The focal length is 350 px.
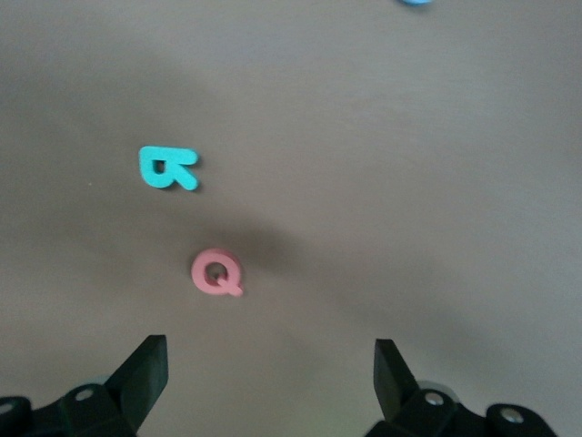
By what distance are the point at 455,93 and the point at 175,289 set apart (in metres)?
0.225

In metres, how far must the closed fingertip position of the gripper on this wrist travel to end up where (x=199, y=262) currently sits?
0.093

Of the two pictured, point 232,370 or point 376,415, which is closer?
point 232,370

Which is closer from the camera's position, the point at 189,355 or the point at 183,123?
the point at 183,123

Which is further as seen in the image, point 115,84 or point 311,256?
point 311,256

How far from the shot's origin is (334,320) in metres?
0.263

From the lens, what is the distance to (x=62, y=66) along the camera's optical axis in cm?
19.9

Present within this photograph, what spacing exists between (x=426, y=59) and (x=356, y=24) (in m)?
0.047

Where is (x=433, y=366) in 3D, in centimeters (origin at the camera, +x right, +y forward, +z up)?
(11.2, 28.1, -11.6)

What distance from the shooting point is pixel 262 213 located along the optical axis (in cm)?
23.3

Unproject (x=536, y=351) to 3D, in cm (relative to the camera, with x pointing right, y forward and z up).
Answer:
(19.5, 28.2, -10.4)

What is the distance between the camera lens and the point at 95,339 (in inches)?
10.20

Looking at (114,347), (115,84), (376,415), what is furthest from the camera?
(376,415)

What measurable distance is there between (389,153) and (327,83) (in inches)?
2.30

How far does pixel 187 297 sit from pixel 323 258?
100 mm

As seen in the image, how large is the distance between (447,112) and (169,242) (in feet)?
0.651

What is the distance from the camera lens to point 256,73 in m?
0.205

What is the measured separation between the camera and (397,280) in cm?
25.5

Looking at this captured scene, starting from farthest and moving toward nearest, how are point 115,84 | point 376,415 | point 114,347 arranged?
point 376,415 > point 114,347 > point 115,84

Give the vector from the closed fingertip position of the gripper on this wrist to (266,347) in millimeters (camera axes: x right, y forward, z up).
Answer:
(-10, 104, -33)

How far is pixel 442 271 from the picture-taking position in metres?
0.254

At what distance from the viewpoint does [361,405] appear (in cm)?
29.1

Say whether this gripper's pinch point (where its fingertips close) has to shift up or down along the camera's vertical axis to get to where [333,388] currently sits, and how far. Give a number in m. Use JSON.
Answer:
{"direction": "down", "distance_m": 0.072}

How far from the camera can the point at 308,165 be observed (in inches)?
8.84

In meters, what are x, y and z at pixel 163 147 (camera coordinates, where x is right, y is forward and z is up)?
(-0.079, 0.214, 0.046)

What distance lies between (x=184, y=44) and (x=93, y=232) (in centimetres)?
13.3

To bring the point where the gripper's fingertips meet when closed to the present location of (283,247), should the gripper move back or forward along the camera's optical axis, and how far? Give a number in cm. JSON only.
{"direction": "forward", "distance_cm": 7.8}
